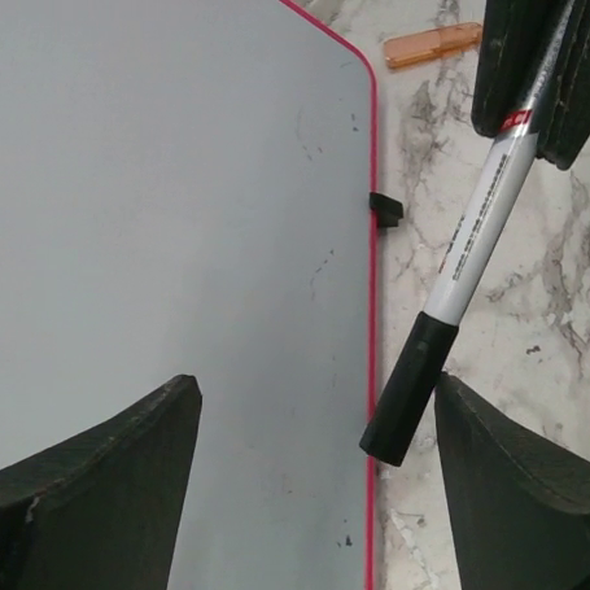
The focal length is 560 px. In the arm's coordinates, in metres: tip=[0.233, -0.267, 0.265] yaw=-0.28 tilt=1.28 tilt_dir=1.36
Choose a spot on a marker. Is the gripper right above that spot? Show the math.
Marker: at (407, 389)
Where the gripper would land: (417, 486)
Offset right in the picture ≈ 0.025 m
Offset up in the picture ≈ -0.003 m
Picture right, in the arm's axes = (cos(yaw), sin(yaw)) = (cos(-0.28), sin(-0.28)) = (0.961, -0.276)
Picture up, in the arm's axes = (-sin(yaw), cos(yaw)) = (0.276, 0.961)
Move = offset right × picture right + offset up × picture up = 0.025 × (0.961, -0.276) + (-0.003) × (0.276, 0.961) = (0.023, -0.010) m
New position = tip + move = (0.233, -0.267) + (0.023, -0.010) = (0.256, -0.277) m
Distance to move = √(0.023² + (-0.010)²) = 0.025 m
Lined up (within 0.02 m)? 0.025 ≥ 0.02, so no
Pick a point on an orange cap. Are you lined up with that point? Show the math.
Orange cap: at (415, 48)
Where the gripper would land: (417, 486)
Offset right in the picture ≈ 0.024 m
Offset up in the picture ≈ 0.355 m
Picture right, in the arm's axes = (cos(yaw), sin(yaw)) = (cos(-0.28), sin(-0.28)) = (0.961, -0.276)
Picture up, in the arm's axes = (-sin(yaw), cos(yaw)) = (0.276, 0.961)
Move = offset right × picture right + offset up × picture up = 0.024 × (0.961, -0.276) + 0.355 × (0.276, 0.961) = (0.121, 0.335) m
New position = tip + move = (0.233, -0.267) + (0.121, 0.335) = (0.354, 0.068) m
Distance to move = √(0.121² + 0.335²) = 0.356 m
Lined up (within 0.02 m)? 0.356 ≥ 0.02, so no
